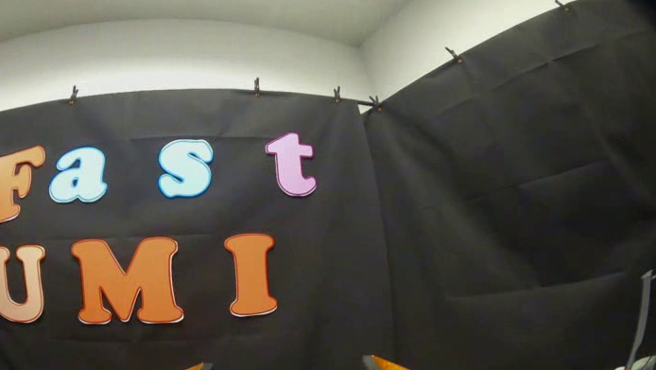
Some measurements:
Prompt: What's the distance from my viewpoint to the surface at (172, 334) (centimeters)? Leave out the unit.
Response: 80.3

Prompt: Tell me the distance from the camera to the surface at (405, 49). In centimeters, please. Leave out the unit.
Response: 203.8

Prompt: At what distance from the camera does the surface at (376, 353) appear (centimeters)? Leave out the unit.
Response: 103.1

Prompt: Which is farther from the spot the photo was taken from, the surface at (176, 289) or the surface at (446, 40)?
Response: surface at (446, 40)

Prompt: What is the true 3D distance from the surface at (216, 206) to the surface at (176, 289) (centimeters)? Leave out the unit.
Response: 36.2

